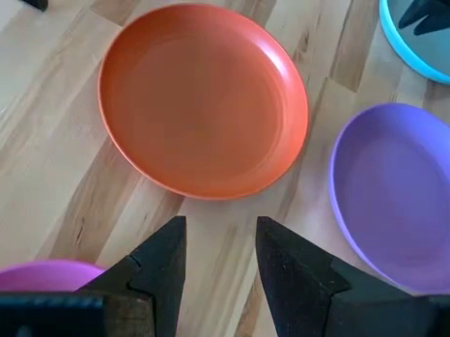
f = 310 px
Input: To pick up the orange plate, how wide is it across in mm? Answer in a sentence.
Output: The breadth of the orange plate is about 198 mm.
Input: How far does the orange plate lie from the point of view of this shot in mm? Answer in a sentence.
Output: The z-distance from the camera to the orange plate is 313 mm.
